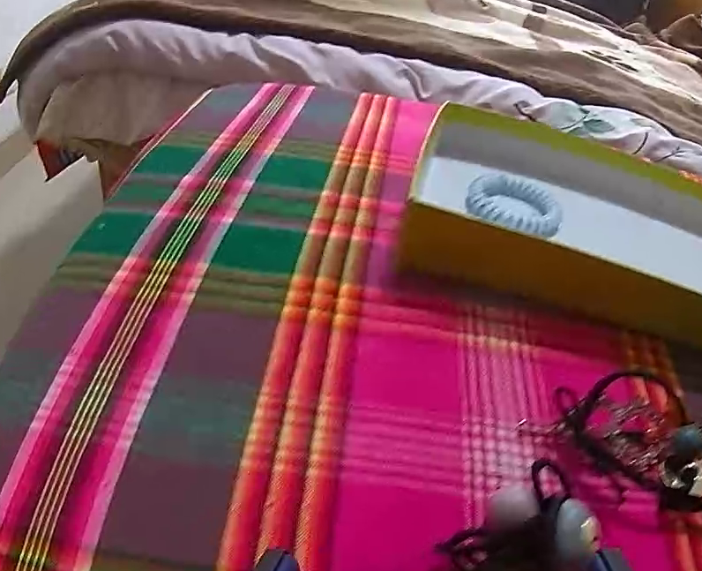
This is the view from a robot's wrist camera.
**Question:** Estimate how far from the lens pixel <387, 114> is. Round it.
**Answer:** Approximately 15in.

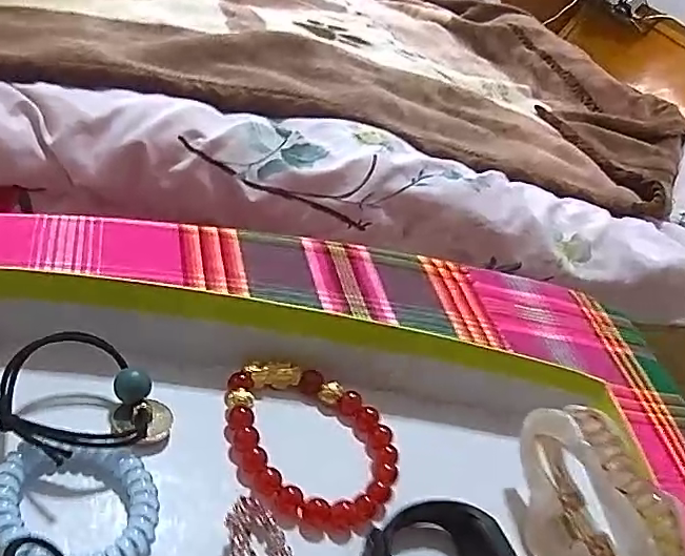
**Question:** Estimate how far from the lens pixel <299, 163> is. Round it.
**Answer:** Approximately 24in.

